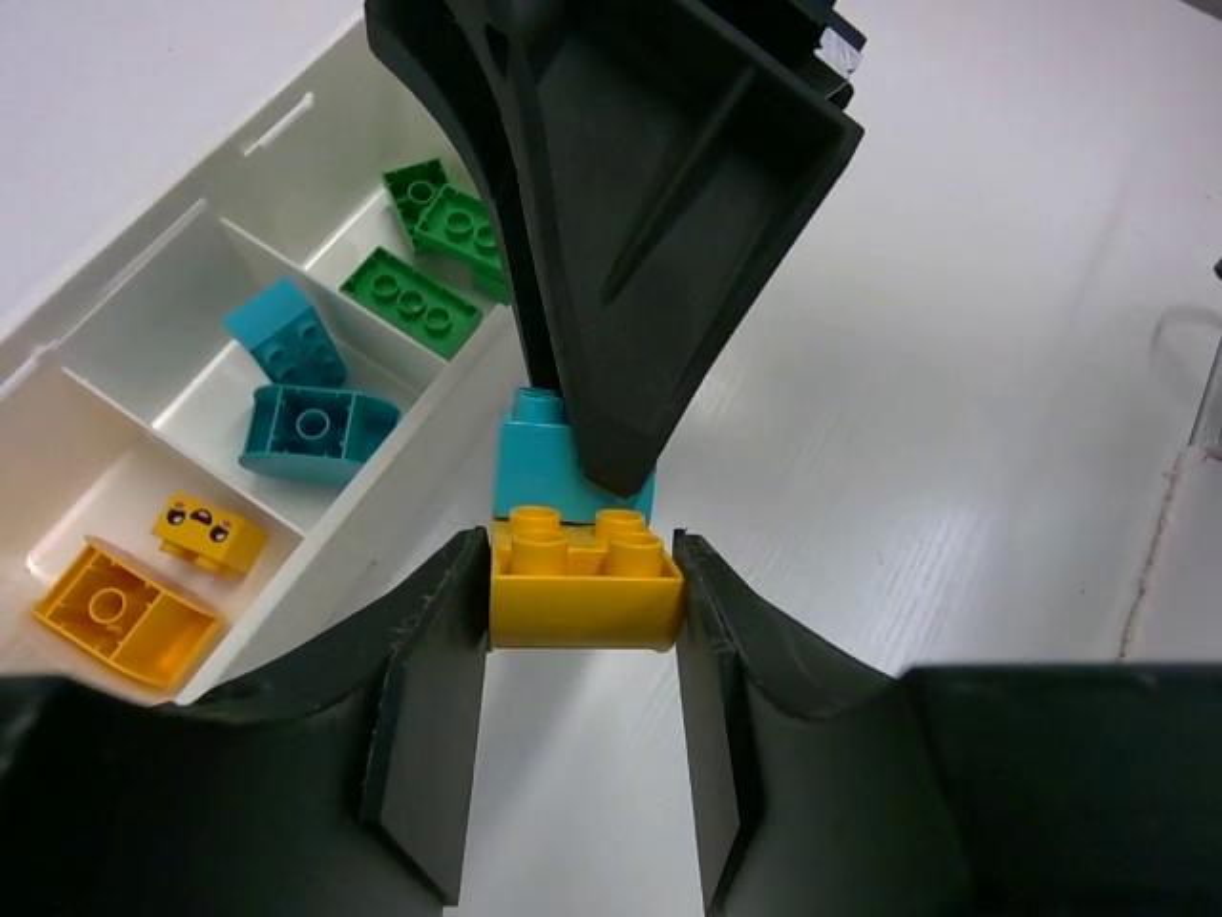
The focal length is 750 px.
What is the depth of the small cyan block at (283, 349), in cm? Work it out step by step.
True span ≈ 2.9 cm
Edge pixels: (262, 366), (321, 322)
Apparent span = sqrt((321 - 262)^2 + (366 - 322)^2) = 74 px
Distance = focal length * true span / apparent span = 750 * 2.9 / 74 = 29.4 cm
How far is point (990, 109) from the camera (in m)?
0.472
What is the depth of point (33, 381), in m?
0.277
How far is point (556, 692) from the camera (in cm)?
32.8
